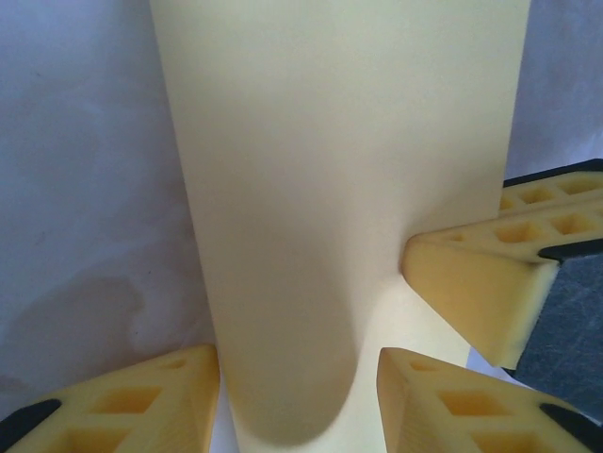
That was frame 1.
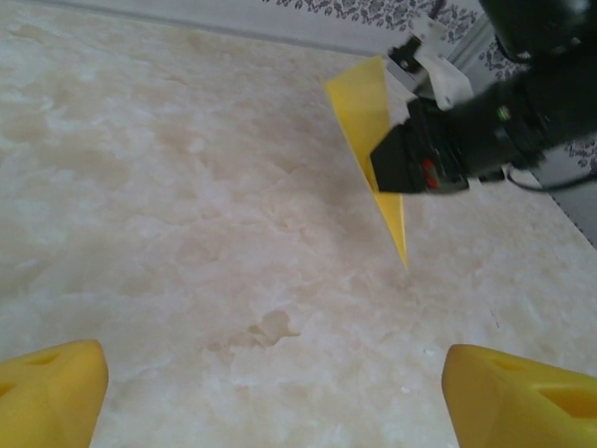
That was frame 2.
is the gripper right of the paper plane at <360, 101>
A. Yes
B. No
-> B
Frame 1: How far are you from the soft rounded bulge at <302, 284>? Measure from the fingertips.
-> 0.021 m
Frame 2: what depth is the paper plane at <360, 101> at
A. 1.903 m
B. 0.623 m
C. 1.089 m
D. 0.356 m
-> D
